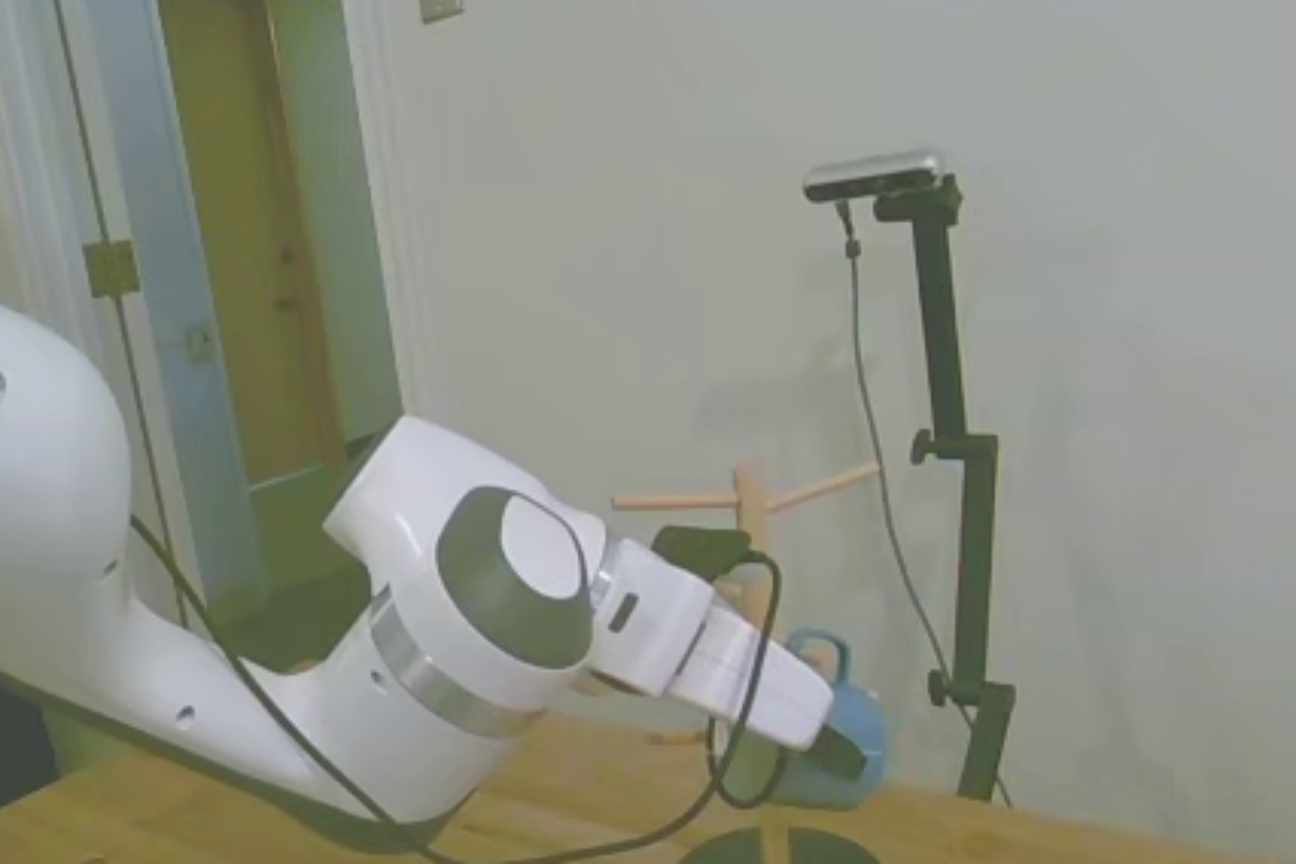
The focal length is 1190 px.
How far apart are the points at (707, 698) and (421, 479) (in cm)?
17.3
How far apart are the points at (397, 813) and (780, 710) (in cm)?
19.1
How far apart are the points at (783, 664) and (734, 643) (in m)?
0.026
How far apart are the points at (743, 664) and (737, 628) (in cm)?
1.8
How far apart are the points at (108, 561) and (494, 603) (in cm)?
15.8
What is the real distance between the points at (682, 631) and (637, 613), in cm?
2.8
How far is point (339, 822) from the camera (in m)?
0.561
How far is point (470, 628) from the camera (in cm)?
50.5
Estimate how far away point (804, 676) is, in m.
0.580
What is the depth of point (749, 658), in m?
0.575
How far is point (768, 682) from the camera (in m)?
0.576
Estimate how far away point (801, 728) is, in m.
0.579
